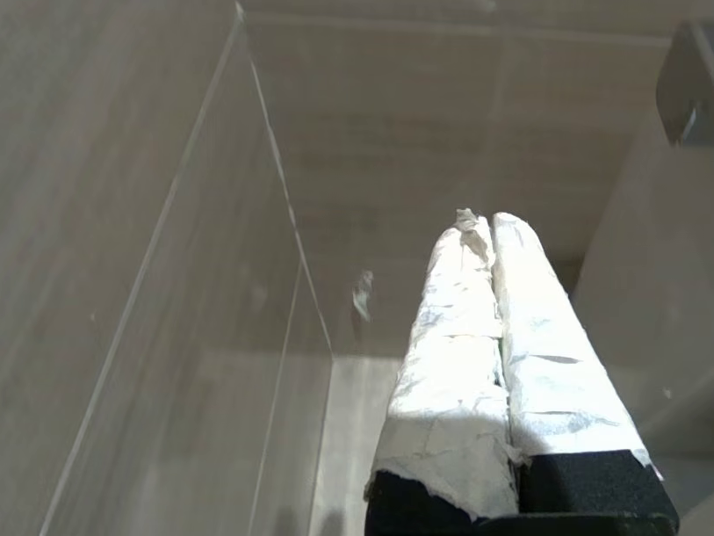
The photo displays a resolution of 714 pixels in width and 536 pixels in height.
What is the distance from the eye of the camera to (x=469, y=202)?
552 mm

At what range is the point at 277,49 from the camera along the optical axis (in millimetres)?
419

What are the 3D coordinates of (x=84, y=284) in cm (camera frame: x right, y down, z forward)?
(-11.4, 0.7, 26.0)

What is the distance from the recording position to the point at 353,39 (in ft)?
1.328

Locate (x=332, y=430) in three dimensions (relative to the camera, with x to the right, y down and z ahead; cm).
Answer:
(-3.2, 23.9, 85.4)

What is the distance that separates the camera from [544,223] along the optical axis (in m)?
0.572

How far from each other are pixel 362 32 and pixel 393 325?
1.486 ft

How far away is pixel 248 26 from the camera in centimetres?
40.6

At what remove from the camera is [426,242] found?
2.026 ft

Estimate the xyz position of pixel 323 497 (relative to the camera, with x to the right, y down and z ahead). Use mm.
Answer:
(-43, 320, 807)

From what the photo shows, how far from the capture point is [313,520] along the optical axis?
31.25 inches

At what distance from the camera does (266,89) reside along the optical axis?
453mm

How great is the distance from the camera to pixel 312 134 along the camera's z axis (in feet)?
1.613
